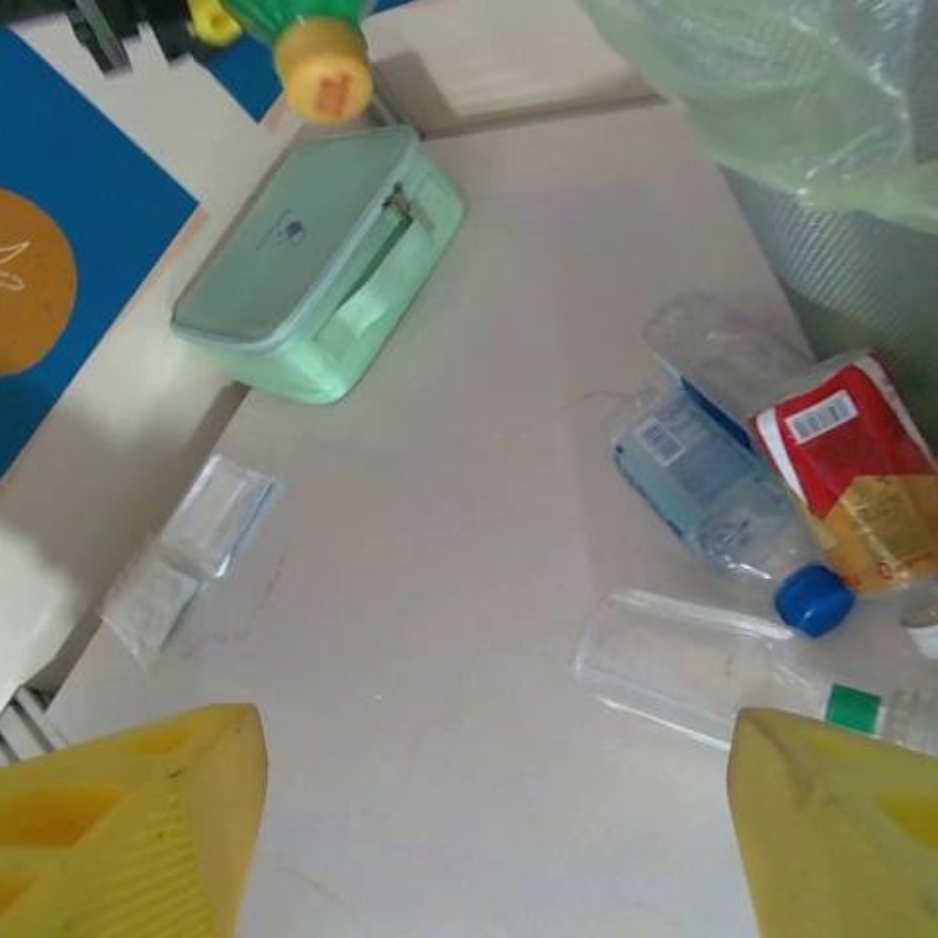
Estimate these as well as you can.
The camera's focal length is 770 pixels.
Question: Distance from camera: which is greater, the flat mint-green box or the flattened red-labelled bottle?
Answer: the flat mint-green box

Question: Measure the width of the flat mint-green box from the image.
Answer: 27.4 cm

Question: How distant is the green cap at [854, 708] from the flattened red-labelled bottle at [843, 469]?
Answer: 9.6 cm

